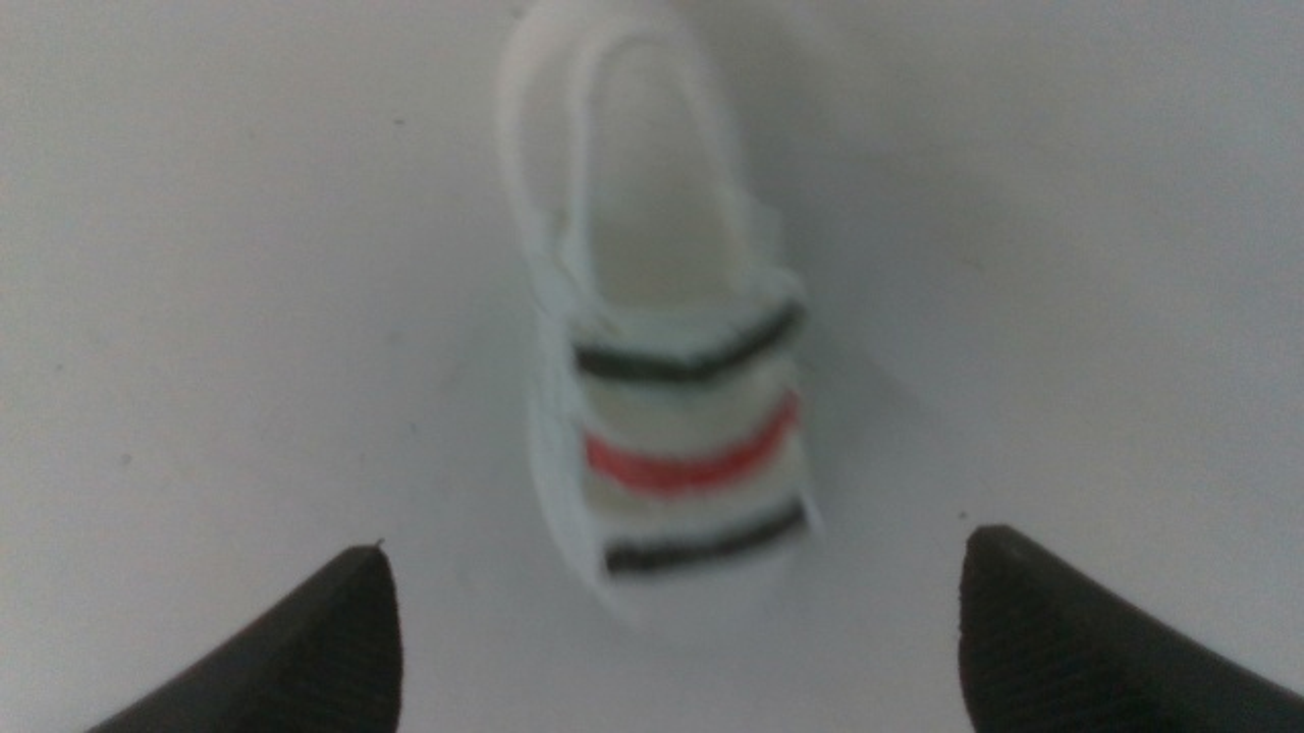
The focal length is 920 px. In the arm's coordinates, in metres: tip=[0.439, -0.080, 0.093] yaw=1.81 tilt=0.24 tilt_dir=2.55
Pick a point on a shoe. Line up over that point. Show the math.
Shoe: at (663, 347)
Spot straight below the gripper: (625, 455)
Gap right in the image ≈ 0.009 m
Gap up in the image ≈ 0.020 m
Image right, in the arm's axes = (cos(yaw), sin(yaw)) = (cos(1.81), sin(1.81)) = (-0.237, 0.972)
Image up, in the arm's axes = (-sin(yaw), cos(yaw)) = (-0.972, -0.237)
Move = gap right · image right + gap up · image up = 0.009 · (-0.237, 0.972) + 0.020 · (-0.972, -0.237) = (-0.022, 0.004) m
New position = tip + move = (0.439, -0.080) + (-0.022, 0.004) = (0.417, -0.076) m
Distance to move = √((-0.022)² + 0.004²) = 0.022 m
Lined up to begin with (within 0.02 m)? 0.022 ≥ 0.02, so no
